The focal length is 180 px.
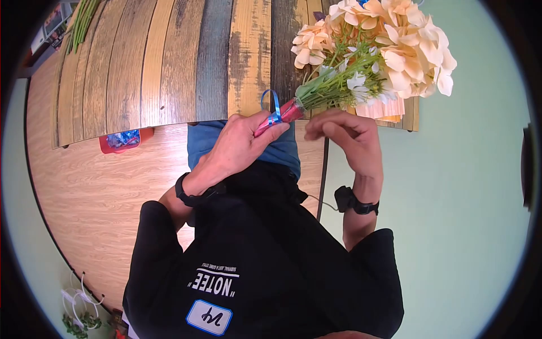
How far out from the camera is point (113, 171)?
31.38 inches

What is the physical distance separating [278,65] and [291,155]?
1.019ft

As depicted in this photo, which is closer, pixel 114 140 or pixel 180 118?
pixel 180 118

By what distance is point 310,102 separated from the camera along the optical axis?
0.219m

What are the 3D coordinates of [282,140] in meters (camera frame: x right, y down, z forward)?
(0.042, -0.089, 0.571)

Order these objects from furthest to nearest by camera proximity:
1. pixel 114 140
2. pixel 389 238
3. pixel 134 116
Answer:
pixel 114 140 > pixel 389 238 > pixel 134 116

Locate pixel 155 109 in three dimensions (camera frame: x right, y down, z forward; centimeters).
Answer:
(-20.0, -10.2, 24.6)

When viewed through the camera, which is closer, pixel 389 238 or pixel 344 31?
pixel 344 31

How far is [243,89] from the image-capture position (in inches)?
11.35

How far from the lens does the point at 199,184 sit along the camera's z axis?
0.857ft

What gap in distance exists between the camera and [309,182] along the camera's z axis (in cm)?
129.7

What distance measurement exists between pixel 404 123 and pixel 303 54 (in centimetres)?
46.9

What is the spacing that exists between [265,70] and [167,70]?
0.592ft

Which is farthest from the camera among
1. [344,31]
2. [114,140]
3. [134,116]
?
[114,140]

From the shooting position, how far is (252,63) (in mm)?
277

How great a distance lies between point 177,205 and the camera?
0.936 ft

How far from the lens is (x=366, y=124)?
210 millimetres

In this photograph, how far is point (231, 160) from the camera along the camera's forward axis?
0.244 m

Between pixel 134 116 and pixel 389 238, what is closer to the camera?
pixel 134 116

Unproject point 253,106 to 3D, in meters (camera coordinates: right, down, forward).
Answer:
(-0.028, -0.110, 0.302)

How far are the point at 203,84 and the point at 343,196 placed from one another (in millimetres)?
342

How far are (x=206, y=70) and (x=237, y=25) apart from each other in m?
0.113

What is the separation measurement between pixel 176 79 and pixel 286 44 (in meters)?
0.219
